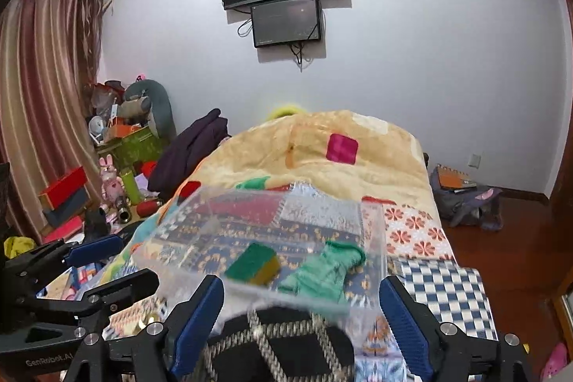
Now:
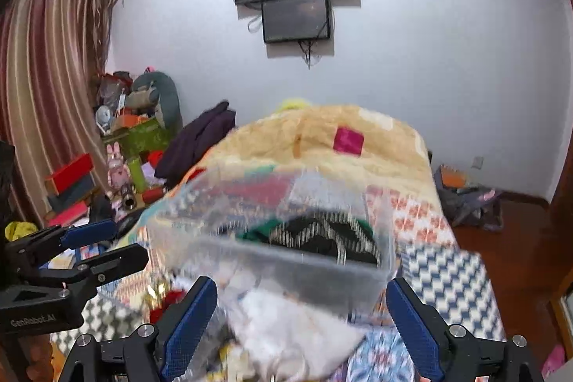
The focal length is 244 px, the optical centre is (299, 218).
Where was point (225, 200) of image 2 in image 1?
[214, 220]
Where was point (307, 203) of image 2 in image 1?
[299, 220]
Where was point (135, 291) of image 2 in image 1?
[129, 320]
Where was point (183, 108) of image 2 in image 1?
[176, 116]
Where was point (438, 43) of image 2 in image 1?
[431, 41]
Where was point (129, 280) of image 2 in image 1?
[125, 310]
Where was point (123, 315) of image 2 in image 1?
hidden
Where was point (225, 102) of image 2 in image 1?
[217, 110]
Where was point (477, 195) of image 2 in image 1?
[475, 195]
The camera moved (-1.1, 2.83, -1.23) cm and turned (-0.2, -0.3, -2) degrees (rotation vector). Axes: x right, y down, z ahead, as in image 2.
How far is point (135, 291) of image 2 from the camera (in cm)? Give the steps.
In image 1: (129, 320)
Lens distortion: too large to triangulate
Depth ≈ 23.9 cm
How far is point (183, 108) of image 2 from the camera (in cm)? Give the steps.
In image 1: (176, 116)
Lens distortion: too large to triangulate
Depth ≈ 155.7 cm
